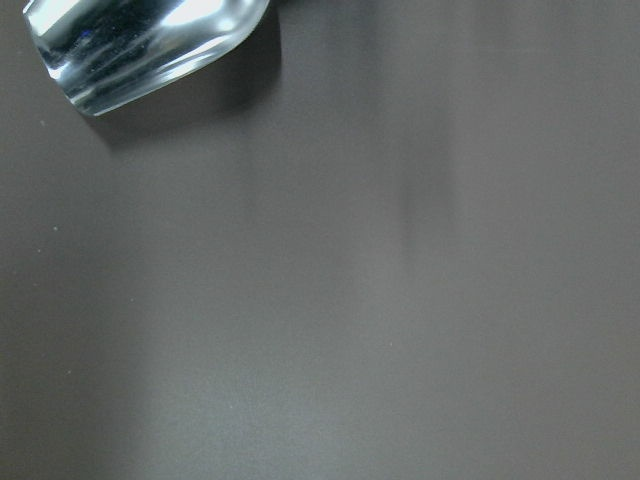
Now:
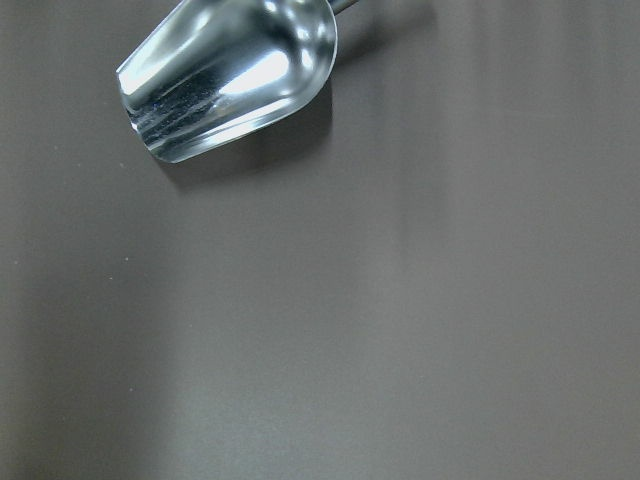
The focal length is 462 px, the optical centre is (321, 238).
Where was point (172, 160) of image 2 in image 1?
[100, 111]
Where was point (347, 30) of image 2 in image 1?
out of view
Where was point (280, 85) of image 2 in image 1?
[215, 20]
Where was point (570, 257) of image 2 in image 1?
[551, 210]
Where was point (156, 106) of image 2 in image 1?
[77, 52]
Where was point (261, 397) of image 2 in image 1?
[215, 374]
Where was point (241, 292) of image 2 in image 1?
[187, 260]
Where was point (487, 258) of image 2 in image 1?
[460, 214]
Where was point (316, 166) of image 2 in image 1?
[266, 116]
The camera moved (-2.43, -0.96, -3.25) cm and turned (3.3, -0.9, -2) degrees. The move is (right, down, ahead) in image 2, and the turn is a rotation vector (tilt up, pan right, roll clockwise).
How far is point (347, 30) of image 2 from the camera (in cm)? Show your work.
Match in image 1: out of view, so can't triangulate
Estimated depth ≈ 33.2 cm
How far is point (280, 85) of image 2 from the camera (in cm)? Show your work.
Match in image 1: (215, 20)
Lens distortion: small
Corrected for the turn = (215, 20) rotated by (-3.3, 0.9, 2) degrees = (232, 49)
Disparity in x = 232 − 280 = -48 px
Pixels from centre = 232 − 321 = -89 px
Depth = (focal length × move right − pixels from centre × move ahead) ÷ disparity = (462 × (-2.43) − (-89) × (-3.25)) ÷ (-48) = (-1122.66 − 289.25) ÷ (-48) = -1411.91 ÷ (-48) = 29.4 cm
